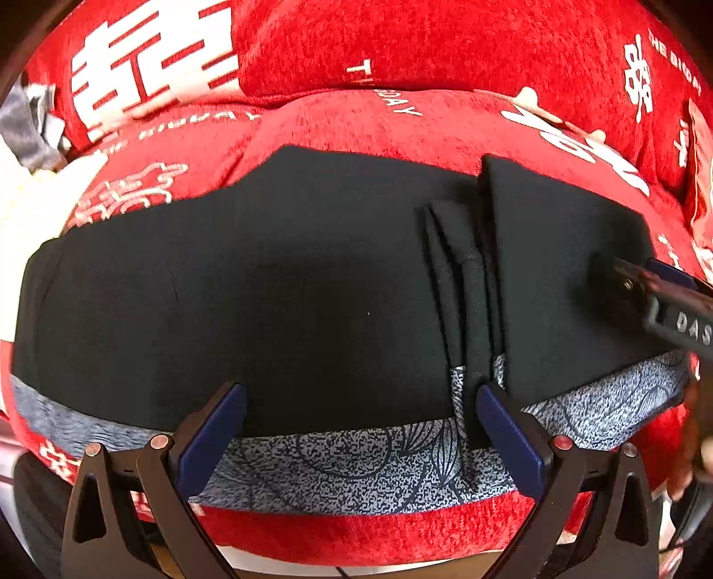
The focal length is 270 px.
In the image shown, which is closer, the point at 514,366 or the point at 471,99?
the point at 514,366

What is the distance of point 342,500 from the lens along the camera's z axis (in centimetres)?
9.1

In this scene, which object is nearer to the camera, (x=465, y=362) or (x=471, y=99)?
(x=465, y=362)

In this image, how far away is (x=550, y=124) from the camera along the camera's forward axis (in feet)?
1.034

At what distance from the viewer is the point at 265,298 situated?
0.417 feet

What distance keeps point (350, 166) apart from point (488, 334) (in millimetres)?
123

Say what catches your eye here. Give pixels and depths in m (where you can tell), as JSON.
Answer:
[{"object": "red back cushion", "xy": [401, 45]}, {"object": "grey patterned waistband", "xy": [347, 463], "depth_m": 0.097}]

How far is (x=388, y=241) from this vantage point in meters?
0.138

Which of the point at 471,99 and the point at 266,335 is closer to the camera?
the point at 266,335

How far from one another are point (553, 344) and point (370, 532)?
13.2 cm

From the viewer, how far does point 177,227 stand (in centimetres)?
14.6

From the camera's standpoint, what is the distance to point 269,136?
0.253 metres

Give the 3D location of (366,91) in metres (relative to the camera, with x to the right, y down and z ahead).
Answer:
(0.012, -0.298, 0.303)

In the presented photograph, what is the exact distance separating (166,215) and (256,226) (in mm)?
77

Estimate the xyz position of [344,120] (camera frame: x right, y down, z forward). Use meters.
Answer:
(-0.015, -0.192, 0.241)

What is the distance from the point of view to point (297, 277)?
13.1 cm

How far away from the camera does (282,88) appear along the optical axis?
1.003ft

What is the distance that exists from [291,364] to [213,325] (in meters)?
0.046
